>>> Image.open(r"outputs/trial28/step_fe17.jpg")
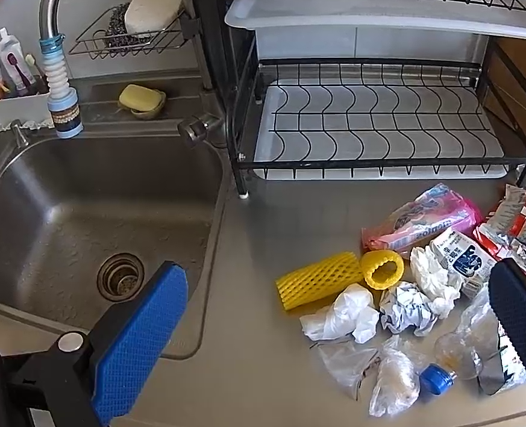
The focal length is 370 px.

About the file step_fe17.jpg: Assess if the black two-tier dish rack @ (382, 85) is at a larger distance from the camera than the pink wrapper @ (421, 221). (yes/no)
yes
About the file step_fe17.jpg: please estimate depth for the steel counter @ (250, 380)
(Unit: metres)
0.37
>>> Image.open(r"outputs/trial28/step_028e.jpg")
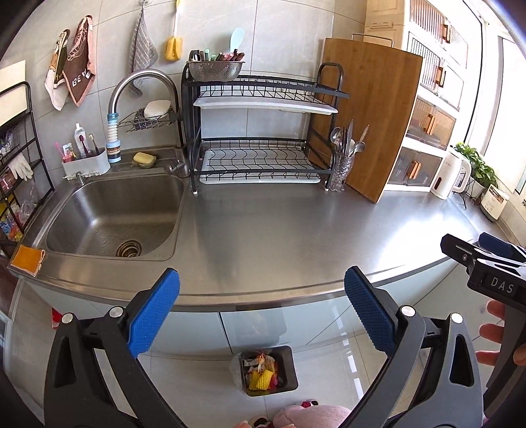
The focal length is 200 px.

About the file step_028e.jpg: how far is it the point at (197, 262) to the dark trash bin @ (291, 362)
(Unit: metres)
0.59
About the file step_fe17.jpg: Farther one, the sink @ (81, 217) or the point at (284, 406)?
sink @ (81, 217)
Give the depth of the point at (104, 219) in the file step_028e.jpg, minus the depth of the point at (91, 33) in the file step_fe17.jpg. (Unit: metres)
0.11
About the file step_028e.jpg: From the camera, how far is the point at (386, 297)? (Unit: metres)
0.07
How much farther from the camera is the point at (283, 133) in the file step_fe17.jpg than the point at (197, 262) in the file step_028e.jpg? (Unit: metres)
0.15
